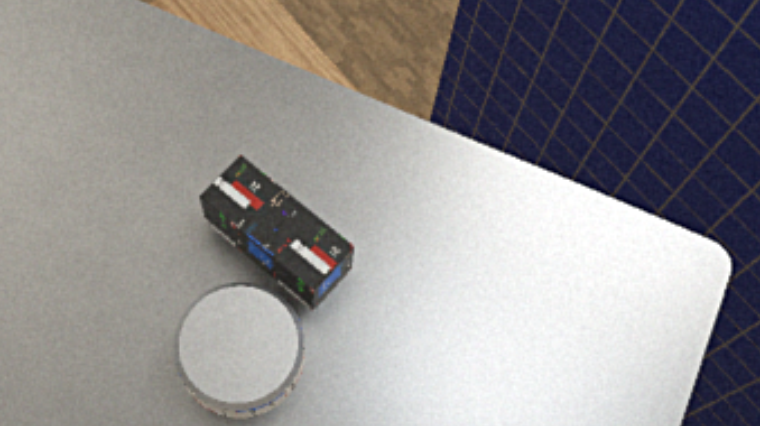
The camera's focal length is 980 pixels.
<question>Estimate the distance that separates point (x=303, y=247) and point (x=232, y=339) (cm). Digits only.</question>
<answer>7.6</answer>
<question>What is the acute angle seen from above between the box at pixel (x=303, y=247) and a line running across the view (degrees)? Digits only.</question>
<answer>39</answer>
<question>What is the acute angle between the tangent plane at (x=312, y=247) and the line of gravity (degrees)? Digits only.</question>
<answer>90</answer>
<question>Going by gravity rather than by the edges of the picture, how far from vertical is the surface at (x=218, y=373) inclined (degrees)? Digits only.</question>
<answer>90</answer>
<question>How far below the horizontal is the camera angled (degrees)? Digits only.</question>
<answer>68</answer>
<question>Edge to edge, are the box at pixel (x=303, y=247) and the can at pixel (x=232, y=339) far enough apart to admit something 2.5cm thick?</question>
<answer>no</answer>
